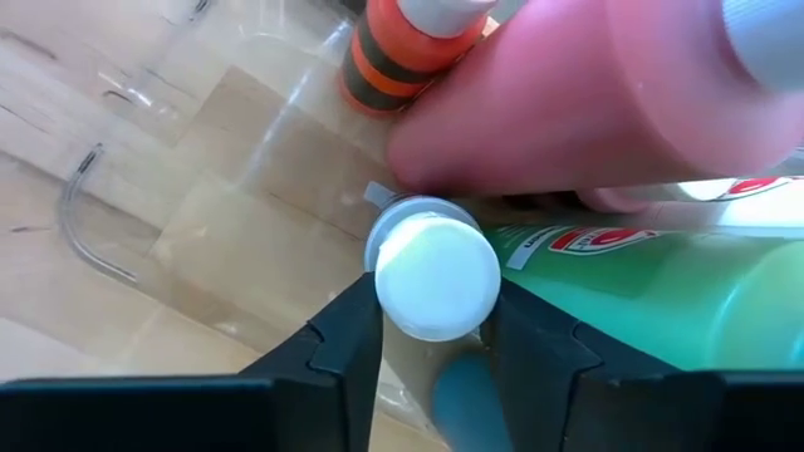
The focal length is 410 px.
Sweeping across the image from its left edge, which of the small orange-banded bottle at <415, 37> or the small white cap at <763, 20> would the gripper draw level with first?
the small orange-banded bottle
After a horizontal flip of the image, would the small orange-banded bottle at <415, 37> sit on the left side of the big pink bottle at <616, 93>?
no
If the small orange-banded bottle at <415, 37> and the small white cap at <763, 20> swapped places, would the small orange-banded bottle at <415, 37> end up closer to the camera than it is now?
yes
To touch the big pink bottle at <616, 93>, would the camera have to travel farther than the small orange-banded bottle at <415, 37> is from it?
no
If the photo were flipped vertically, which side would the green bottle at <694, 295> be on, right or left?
right
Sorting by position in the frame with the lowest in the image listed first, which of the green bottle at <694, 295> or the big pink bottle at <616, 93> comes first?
the green bottle
